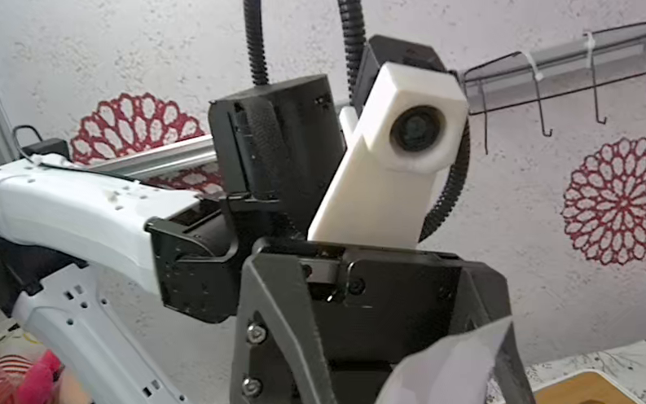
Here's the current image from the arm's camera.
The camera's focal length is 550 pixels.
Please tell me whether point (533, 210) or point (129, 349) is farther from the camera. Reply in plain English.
Point (533, 210), it's more distant.

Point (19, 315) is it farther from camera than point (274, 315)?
Yes.

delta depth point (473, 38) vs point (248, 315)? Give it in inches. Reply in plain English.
Point (473, 38) sits 19.6 in further back.

